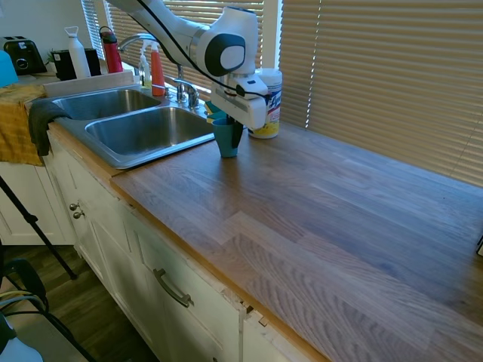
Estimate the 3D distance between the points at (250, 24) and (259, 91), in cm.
13.8
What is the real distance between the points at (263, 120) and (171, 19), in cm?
29.0
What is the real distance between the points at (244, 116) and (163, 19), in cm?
26.7
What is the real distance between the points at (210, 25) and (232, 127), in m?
0.269
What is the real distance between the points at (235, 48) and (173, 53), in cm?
14.1
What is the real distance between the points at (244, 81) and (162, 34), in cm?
19.9
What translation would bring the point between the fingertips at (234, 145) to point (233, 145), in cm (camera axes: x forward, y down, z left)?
-1.2, 0.4, 0.2
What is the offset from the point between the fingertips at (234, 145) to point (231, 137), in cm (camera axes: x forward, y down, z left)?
-2.1, -1.8, 0.8
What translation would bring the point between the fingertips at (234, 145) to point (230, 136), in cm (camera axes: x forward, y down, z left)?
-1.9, -2.1, 1.0
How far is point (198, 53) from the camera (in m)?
0.589
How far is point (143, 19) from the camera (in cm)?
55.2
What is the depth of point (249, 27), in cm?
62.5
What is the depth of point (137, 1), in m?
0.429
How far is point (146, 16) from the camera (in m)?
0.552
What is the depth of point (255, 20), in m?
0.633
